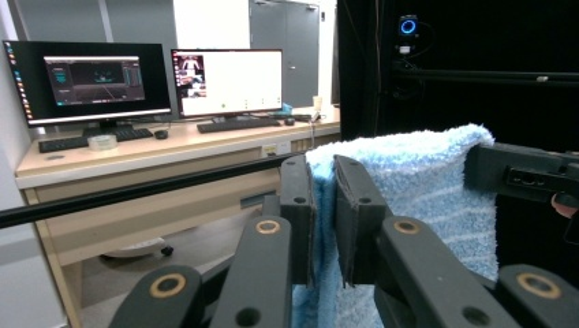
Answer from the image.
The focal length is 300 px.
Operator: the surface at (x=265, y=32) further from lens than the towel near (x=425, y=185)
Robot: yes
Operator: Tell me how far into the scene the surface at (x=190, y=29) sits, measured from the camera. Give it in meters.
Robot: ~3.416 m
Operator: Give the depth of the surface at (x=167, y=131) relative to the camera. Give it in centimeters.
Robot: ~141.8 cm
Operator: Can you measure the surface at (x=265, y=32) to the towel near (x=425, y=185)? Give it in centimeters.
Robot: ~436.3 cm
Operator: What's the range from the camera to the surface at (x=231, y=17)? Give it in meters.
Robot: ~3.642 m
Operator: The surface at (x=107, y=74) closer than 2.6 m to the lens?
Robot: yes
